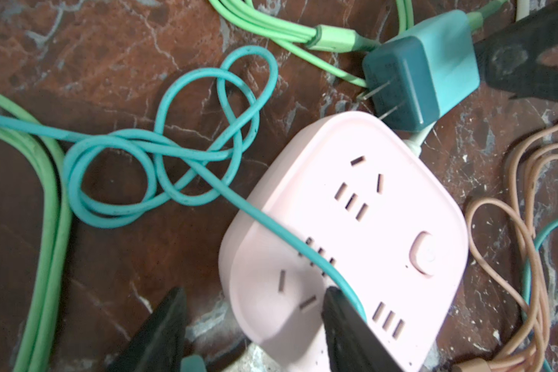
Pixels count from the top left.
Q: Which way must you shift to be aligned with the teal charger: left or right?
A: Right.
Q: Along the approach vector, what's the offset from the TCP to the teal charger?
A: 0.058 meters.
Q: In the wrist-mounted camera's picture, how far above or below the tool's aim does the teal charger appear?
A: Up 0.068 meters.
